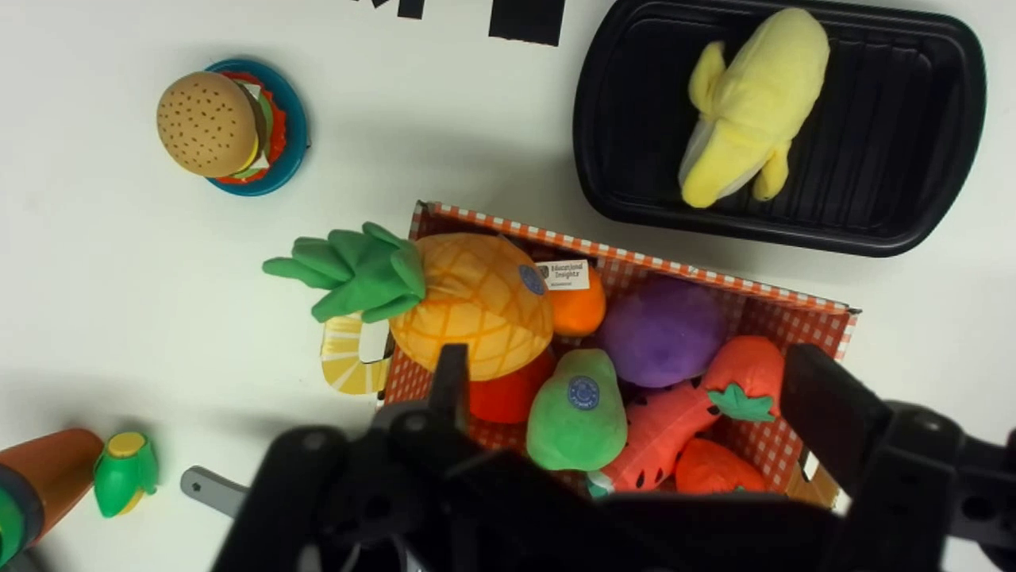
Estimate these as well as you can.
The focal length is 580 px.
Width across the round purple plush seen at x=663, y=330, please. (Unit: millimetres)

84 millimetres

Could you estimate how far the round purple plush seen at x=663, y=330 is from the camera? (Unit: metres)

0.378 metres

